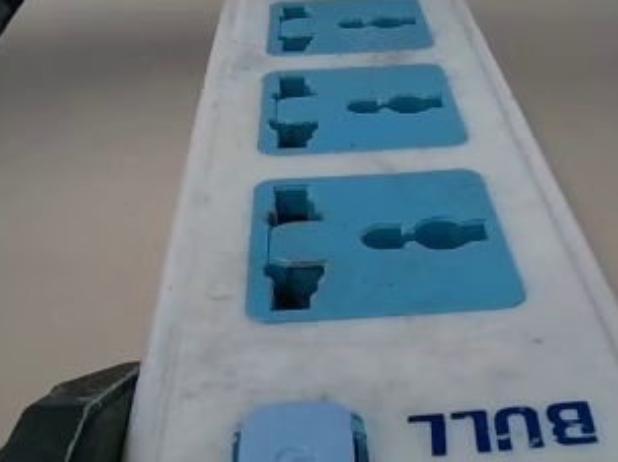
Tell me the distance between the camera and the spot at (179, 424). In meters, please. 0.077 meters
What is the distance between the camera and the spot at (392, 404), in meters? 0.077 meters
Measure the spot at (258, 15) to the spot at (392, 404), straight line. In meters, please. 0.124 meters
